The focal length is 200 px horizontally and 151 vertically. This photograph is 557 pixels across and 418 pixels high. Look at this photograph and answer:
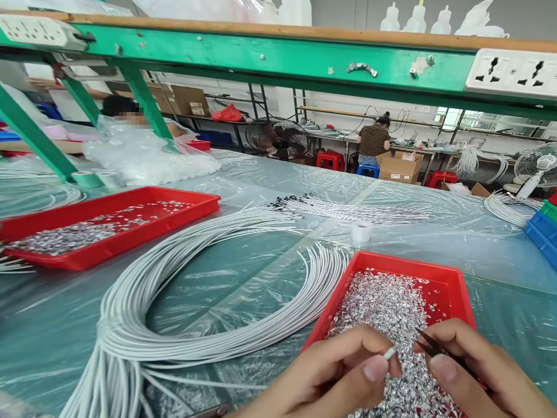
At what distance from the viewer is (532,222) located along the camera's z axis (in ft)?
1.354

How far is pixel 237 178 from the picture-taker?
1177 mm

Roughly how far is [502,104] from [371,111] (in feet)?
9.131

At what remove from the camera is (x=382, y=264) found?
0.424 m

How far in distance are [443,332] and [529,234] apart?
2.585 ft

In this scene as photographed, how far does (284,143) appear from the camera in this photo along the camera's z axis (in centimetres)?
159.9

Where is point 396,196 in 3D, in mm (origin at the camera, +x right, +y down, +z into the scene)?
(511, -90, 835)

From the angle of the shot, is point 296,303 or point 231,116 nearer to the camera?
point 296,303

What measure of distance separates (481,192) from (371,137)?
4.869 ft

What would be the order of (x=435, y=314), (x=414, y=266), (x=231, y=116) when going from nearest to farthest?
1. (x=435, y=314)
2. (x=414, y=266)
3. (x=231, y=116)

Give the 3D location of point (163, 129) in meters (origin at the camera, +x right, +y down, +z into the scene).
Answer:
(-0.439, -0.454, 1.242)

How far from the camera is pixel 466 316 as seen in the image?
0.230 m

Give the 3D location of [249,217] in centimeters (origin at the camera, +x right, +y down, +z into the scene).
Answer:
(-7.7, 3.7, 73.6)

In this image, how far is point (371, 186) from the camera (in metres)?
0.981

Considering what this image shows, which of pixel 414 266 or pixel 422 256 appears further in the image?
pixel 422 256

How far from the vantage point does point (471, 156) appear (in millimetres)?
1756

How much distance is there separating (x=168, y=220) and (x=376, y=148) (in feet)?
7.558

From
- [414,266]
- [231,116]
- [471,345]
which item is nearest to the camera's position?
[471,345]

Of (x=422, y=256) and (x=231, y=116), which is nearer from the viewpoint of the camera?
(x=422, y=256)

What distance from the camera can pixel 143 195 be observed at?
97.7 cm

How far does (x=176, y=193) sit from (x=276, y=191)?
314mm

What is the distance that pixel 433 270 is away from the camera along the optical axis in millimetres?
363

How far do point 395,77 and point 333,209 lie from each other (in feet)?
1.868
